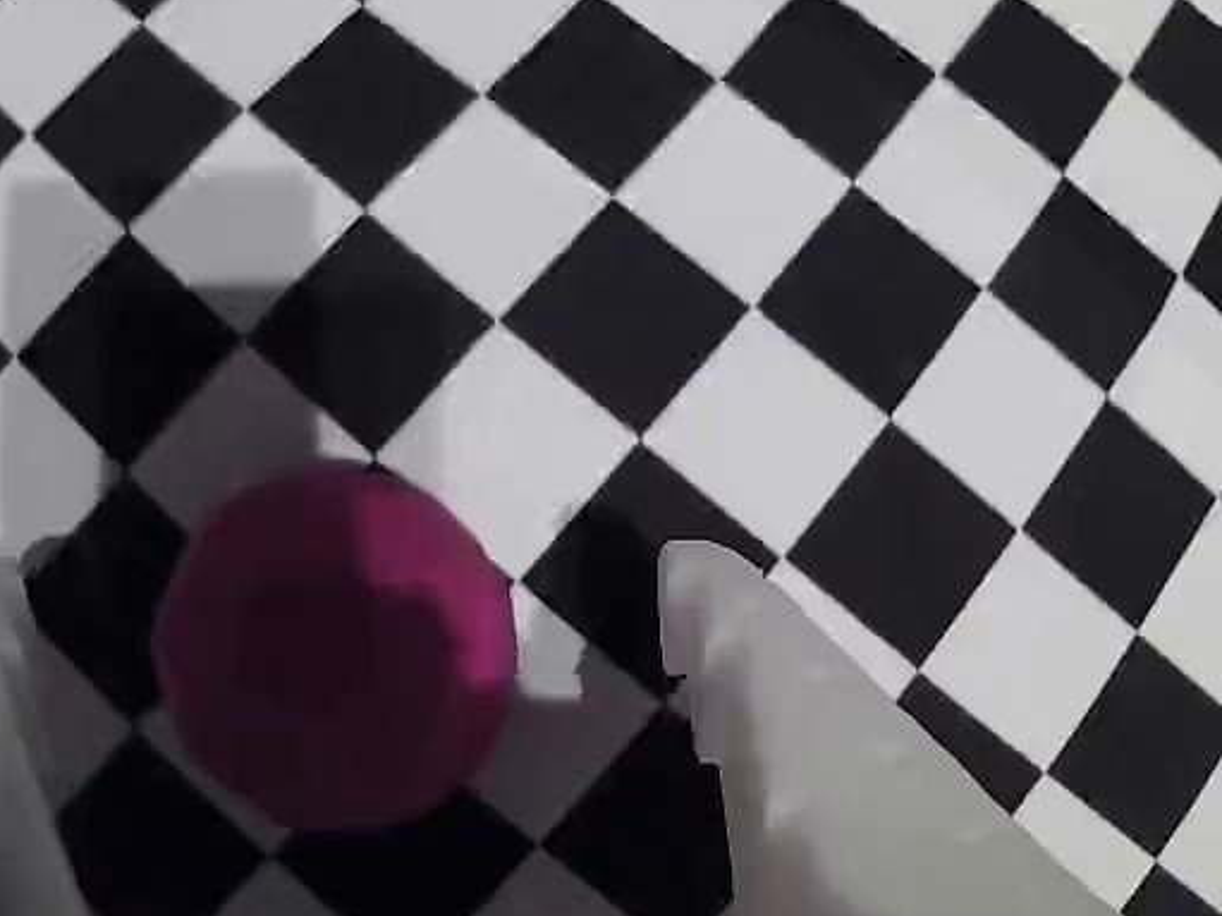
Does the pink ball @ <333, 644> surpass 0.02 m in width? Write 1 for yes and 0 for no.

1

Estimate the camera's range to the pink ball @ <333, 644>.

0.106 m or so.

